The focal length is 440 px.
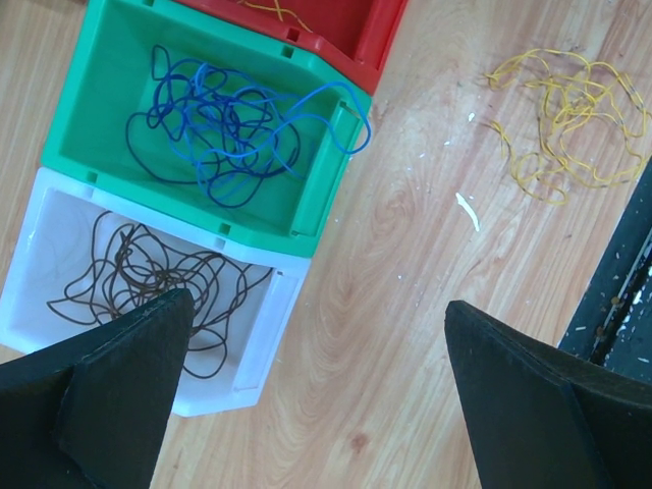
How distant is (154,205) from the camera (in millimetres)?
270

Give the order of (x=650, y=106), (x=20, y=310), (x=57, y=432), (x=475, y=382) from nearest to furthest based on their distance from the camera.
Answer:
(x=57, y=432)
(x=475, y=382)
(x=20, y=310)
(x=650, y=106)

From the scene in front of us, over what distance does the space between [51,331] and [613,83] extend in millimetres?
442

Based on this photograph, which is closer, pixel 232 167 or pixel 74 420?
pixel 74 420

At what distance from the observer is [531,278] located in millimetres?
347

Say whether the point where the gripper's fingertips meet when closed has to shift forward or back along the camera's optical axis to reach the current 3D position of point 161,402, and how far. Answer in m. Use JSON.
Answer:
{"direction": "back", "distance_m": 0.027}

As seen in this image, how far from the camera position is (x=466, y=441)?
0.362 metres

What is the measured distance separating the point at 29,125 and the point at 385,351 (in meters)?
0.340

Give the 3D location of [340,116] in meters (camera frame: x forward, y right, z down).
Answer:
(0.296, 0.010, -0.086)

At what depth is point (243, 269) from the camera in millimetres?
349

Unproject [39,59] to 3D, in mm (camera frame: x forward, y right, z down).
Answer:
(342, -227, -146)

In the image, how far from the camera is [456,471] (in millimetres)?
365

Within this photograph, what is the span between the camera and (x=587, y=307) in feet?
1.174

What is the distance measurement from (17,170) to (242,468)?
0.309 meters

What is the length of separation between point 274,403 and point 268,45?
0.891 feet

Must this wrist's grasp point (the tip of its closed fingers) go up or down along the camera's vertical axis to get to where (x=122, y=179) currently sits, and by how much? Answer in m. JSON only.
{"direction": "up", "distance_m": 0.060}

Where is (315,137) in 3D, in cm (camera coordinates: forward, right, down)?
(33.7, -0.8, -8.2)

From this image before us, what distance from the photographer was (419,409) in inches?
14.20

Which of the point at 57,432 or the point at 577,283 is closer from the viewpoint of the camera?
the point at 57,432

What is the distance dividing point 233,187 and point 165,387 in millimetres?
232

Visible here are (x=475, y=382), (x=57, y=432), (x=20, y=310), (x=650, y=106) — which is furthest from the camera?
(x=650, y=106)

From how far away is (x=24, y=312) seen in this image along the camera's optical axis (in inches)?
11.32

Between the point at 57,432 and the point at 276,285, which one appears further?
the point at 276,285

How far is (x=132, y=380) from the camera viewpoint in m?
0.103

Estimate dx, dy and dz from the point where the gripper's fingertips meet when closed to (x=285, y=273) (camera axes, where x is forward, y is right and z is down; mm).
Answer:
(156, -25, 0)

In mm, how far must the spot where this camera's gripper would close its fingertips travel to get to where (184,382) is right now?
195

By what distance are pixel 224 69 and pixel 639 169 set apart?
1.052ft
